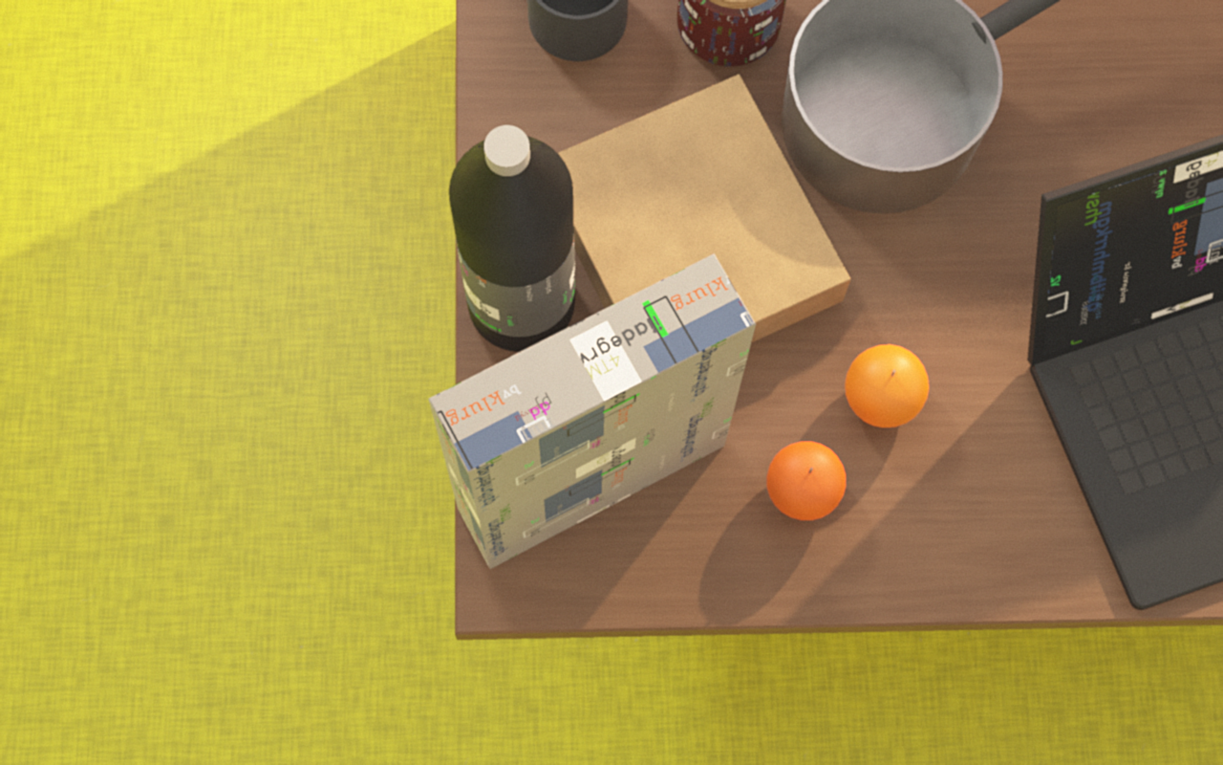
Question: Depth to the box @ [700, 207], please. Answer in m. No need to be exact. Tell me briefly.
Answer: That's 1.6 m.

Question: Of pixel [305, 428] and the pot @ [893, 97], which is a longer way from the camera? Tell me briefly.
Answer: Pixel [305, 428] lies farther out.

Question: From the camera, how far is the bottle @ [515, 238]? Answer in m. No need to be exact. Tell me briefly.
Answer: 1.4 m from the camera.

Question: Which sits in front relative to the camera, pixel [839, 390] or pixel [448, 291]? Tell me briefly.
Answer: Pixel [839, 390] is in front.

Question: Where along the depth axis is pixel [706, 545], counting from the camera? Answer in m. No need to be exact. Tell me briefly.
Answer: I'd say 1.6 m.

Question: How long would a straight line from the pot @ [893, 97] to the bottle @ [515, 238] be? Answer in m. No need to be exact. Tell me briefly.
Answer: Approximately 0.4 m.

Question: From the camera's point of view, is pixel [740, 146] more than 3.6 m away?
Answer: No

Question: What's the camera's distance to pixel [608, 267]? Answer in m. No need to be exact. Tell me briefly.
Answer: 1.6 m, roughly.

